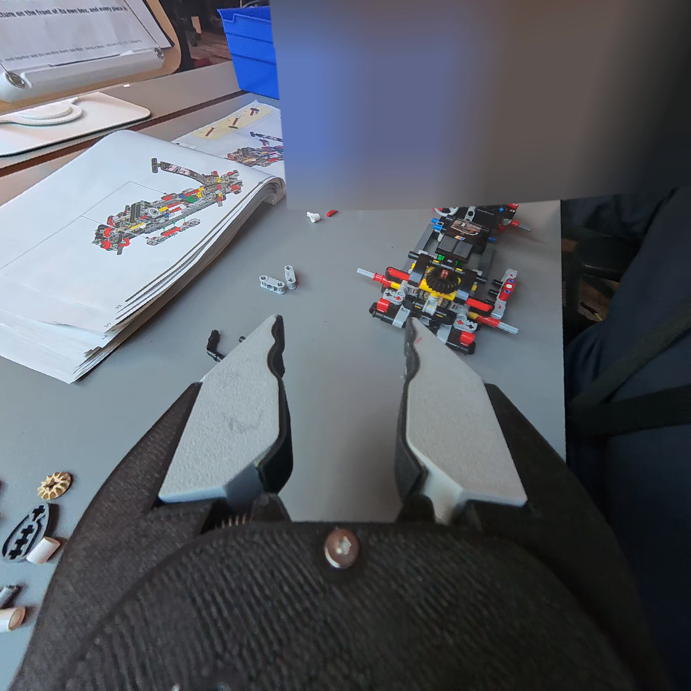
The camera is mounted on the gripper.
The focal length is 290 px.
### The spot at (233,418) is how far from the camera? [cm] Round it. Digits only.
8

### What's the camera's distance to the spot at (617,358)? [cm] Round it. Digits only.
19

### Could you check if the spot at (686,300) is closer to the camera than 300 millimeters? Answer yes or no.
Yes

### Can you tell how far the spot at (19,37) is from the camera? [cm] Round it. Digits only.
29

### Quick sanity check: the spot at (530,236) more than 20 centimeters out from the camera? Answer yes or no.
Yes

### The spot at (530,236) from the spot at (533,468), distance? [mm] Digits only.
356

